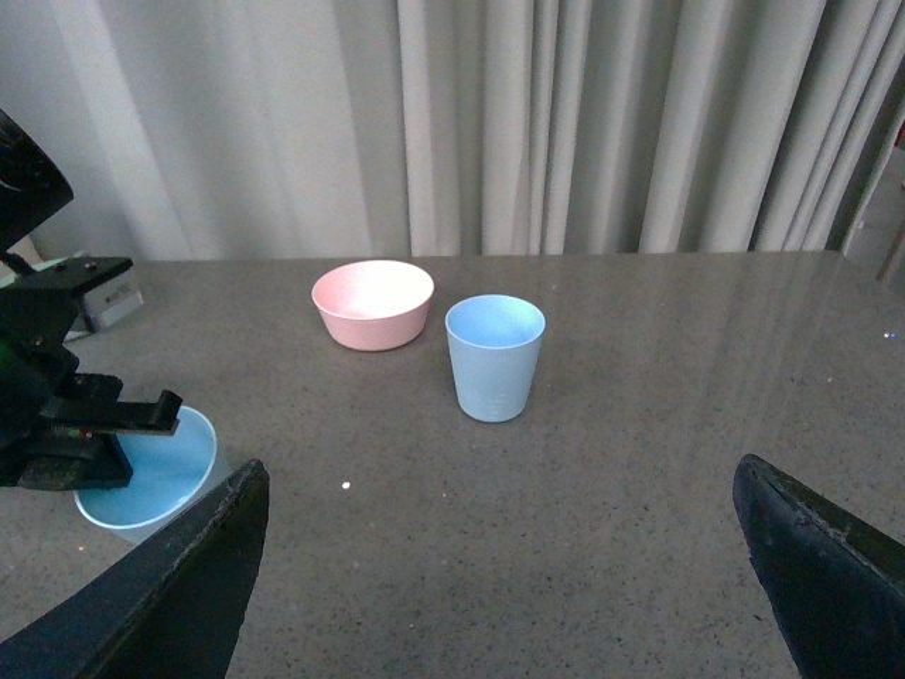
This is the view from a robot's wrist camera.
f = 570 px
### Does the TCP fall short of the cup at (495, 331) after 200 mm along its heading?
Yes

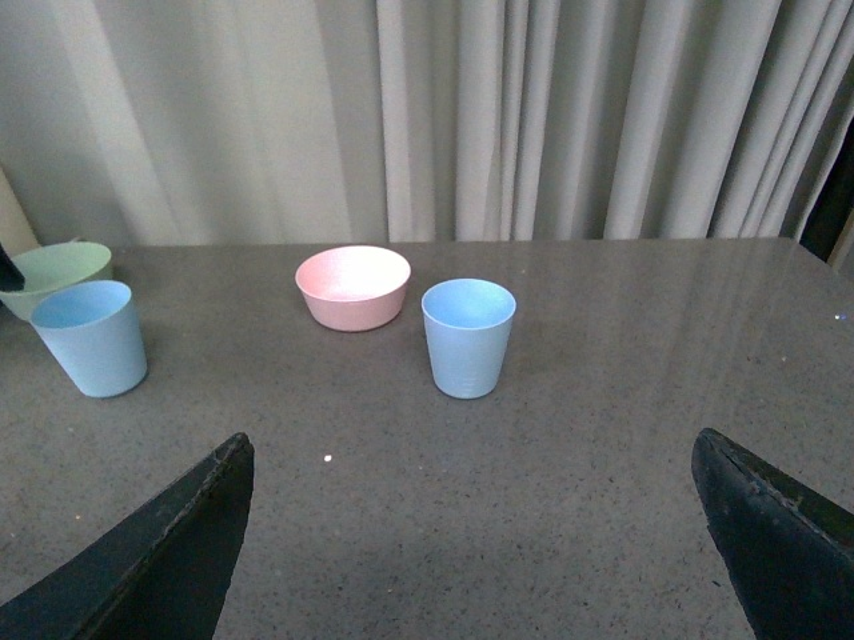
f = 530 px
### Does the TCP fall short of the cup at (470, 312) after 800 mm along its heading?
No

